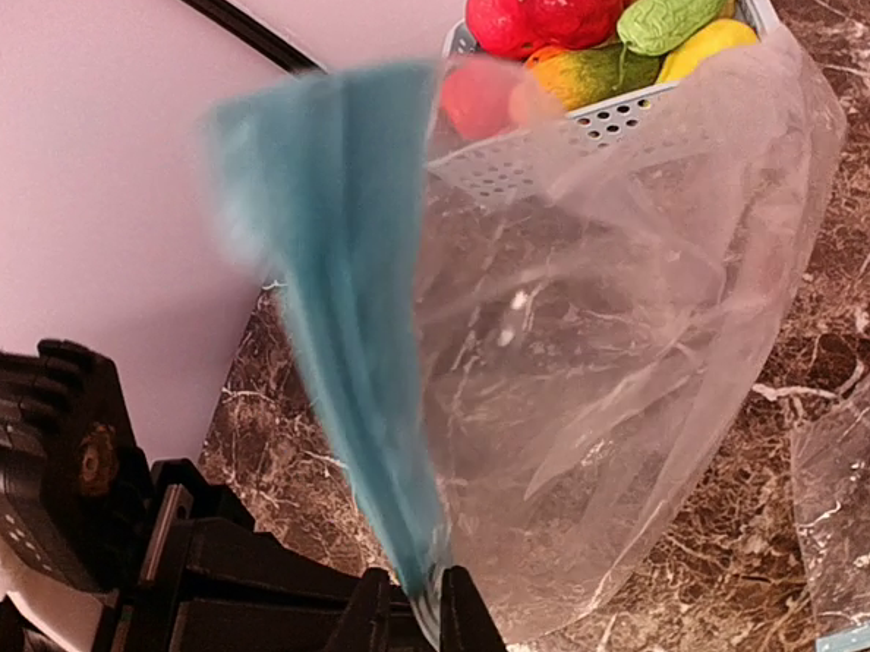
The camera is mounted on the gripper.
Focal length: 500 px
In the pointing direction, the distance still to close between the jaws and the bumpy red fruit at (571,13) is 11.2 inches.
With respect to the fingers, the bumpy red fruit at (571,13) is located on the right.
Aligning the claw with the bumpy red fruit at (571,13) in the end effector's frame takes 4.2 inches to the right and 6.3 inches up.
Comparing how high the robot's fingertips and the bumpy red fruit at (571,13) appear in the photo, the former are lower.
